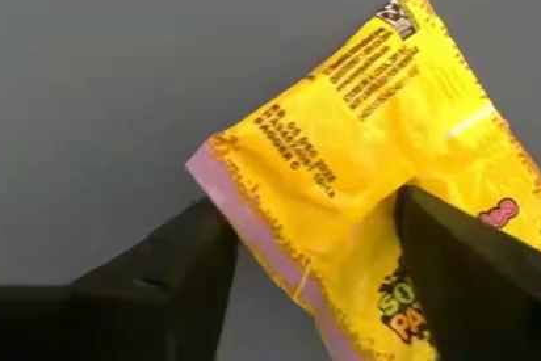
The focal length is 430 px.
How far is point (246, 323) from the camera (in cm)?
11.4
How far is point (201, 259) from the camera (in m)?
0.070
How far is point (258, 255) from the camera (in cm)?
9.9
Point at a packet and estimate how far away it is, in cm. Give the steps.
Location: (389, 122)
Edge pixels: (276, 282), (498, 113)
Apparent size = sqrt((498 - 276)**2 + (282 - 113)**2) = 279 px
True size ~ 7.0 cm
Depth = focal length * true size / apparent size = 430 * 7.0 / 279 = 10.8 cm
